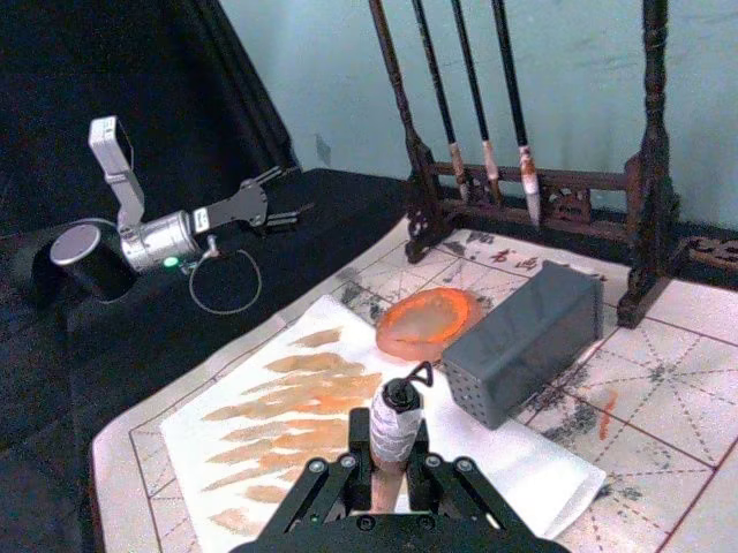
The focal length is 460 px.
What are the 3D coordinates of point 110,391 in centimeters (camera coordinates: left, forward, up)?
(31.9, 56.2, -14.3)

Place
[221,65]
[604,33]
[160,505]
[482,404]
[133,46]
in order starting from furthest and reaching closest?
[221,65] > [133,46] > [604,33] > [160,505] > [482,404]

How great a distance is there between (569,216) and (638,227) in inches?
3.01

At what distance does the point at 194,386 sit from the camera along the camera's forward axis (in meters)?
0.507

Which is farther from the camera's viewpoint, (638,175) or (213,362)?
(213,362)

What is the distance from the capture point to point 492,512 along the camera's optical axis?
11.5 centimetres

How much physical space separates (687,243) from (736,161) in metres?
0.079

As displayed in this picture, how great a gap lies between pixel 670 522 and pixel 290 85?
3.064 ft

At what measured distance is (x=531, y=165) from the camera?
391 mm

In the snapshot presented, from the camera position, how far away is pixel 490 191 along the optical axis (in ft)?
1.525

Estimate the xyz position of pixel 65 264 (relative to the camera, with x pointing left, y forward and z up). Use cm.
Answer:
(33.2, 49.7, 1.4)

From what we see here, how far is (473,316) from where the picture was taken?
417 mm

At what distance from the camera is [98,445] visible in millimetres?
479

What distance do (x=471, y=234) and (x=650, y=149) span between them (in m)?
0.260

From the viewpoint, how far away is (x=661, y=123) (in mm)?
306

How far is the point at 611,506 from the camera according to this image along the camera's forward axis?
0.261 metres

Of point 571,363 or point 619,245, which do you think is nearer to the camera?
point 571,363

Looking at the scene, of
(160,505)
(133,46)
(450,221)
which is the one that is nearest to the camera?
(160,505)

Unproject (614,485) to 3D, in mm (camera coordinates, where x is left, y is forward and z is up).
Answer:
(-149, 270, -125)

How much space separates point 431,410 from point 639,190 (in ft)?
0.752

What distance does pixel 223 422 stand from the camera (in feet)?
1.446

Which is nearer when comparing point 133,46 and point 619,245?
point 619,245

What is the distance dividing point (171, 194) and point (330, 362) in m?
0.732
